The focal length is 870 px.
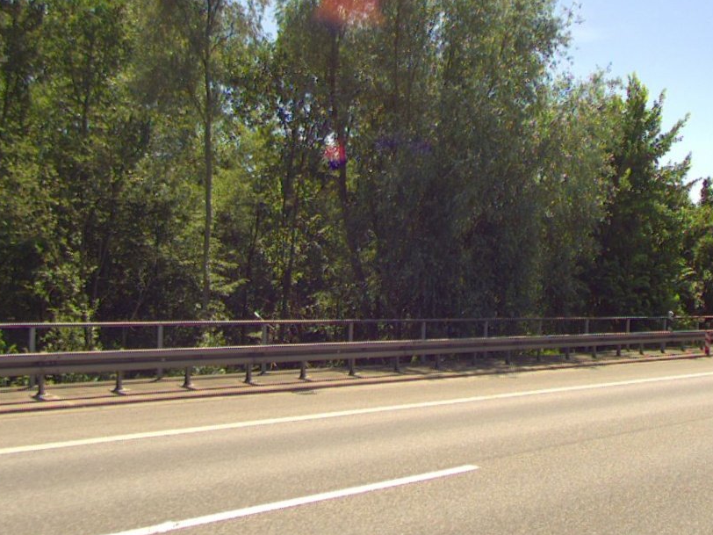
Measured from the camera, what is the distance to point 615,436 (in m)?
9.80

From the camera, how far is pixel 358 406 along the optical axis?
12.6 m

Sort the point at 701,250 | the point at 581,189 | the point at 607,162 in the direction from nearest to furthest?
1. the point at 607,162
2. the point at 581,189
3. the point at 701,250

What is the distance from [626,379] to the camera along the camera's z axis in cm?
1750

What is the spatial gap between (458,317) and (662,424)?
10.6 meters

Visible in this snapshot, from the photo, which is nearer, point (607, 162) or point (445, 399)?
point (445, 399)

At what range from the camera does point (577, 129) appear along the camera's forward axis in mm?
25833

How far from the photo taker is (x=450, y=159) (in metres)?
24.4

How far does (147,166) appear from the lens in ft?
85.0

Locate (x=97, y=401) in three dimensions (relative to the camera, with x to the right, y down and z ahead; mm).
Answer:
(-3842, 1919, 12695)

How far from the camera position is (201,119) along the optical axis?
25277 mm

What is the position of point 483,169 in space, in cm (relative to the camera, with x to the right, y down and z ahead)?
(332, -247, 2326)

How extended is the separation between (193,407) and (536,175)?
58.5 ft

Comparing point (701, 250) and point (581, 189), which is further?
point (701, 250)

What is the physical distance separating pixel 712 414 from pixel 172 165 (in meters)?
18.3

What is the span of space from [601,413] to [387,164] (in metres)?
14.2

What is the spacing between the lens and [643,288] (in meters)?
32.6

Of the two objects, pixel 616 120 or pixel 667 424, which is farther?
pixel 616 120

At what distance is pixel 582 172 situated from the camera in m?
31.3

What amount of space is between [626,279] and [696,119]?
25.7 feet

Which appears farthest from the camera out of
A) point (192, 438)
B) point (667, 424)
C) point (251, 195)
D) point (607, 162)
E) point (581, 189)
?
point (251, 195)

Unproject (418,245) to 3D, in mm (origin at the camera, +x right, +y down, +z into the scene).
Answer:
(1704, -579, 24499)

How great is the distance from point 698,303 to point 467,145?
1532 cm
